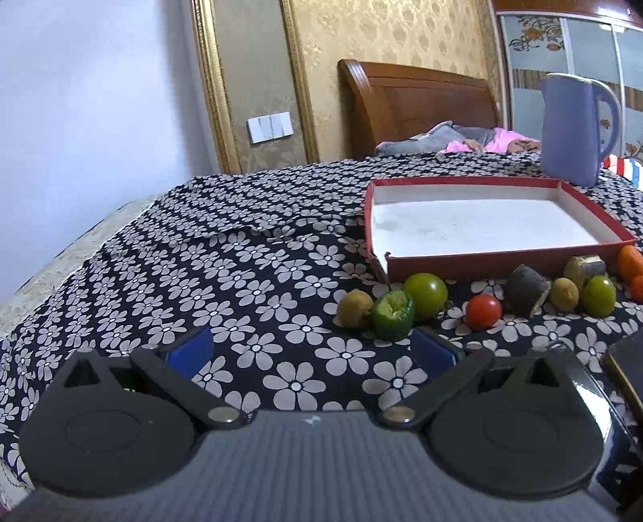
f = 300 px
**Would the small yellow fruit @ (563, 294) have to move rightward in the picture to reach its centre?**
No.

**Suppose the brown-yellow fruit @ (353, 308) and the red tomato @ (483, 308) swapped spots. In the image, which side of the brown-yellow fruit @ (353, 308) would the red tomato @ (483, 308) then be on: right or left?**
Left.

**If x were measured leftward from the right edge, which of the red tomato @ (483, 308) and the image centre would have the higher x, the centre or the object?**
The centre.

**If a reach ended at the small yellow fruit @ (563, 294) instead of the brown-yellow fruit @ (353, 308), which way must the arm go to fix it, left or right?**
Left.

